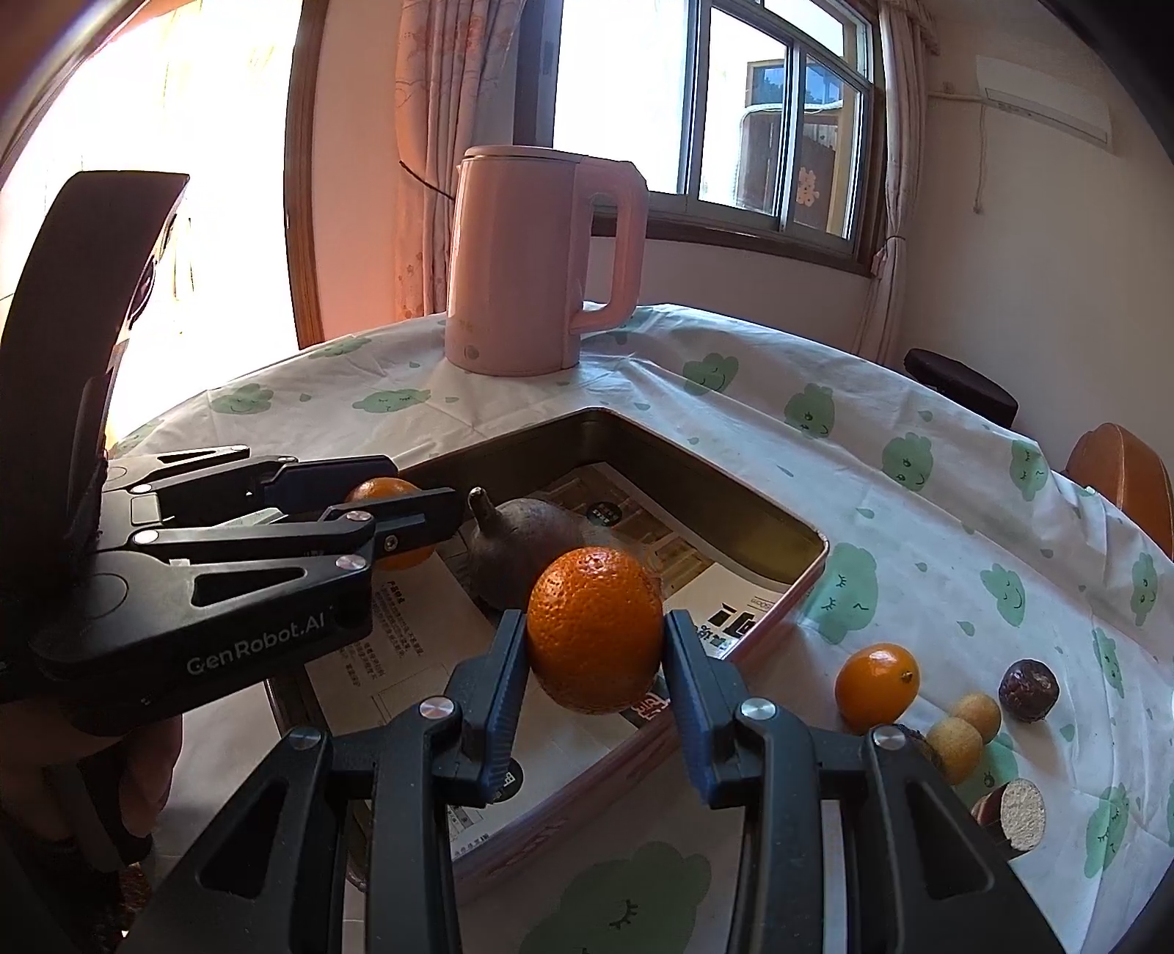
Sweeping a ruler's edge bottom-to-top across the picture, which object does it meet first, the pink kettle or the rough orange at (593, 614)? The rough orange
Counting pixel rows from the top of the image, which of the pink kettle or the rough orange at (593, 614) has the lower row index? The pink kettle
If air were blown at the cloth at (968, 555) from the outside inward toward the photo's middle, which way would the cloth at (968, 555) be pushed, right or left? Left
Suppose a depth sensor's output is colored so far things are bright and near things are dark. Which of the pink kettle or the rough orange at (593, 614) shows up brighter? The pink kettle
Would the rough orange at (593, 614) need a longer hook than the pink kettle to pull it in to the camera? No
